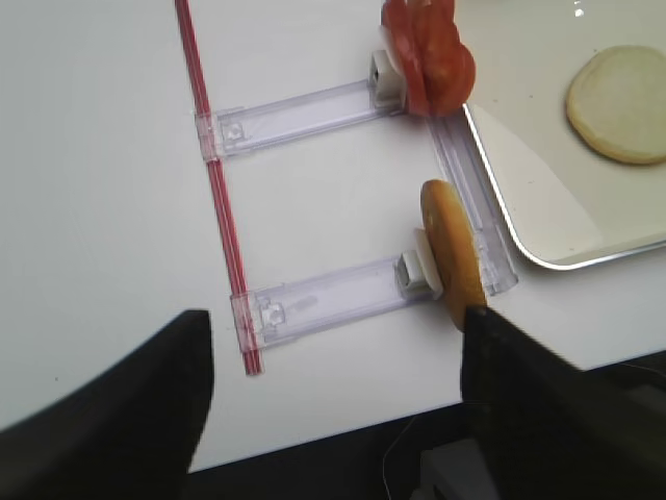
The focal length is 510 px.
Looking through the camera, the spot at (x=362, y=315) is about 34.1 cm away.
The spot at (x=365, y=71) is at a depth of 39.2 cm.
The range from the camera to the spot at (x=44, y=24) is 41.8 cm.
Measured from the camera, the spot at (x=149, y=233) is 36.4 cm away.
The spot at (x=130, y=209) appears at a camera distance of 36.9 cm.
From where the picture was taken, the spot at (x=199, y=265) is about 35.6 cm away.
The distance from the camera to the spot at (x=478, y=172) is 35.7 cm.
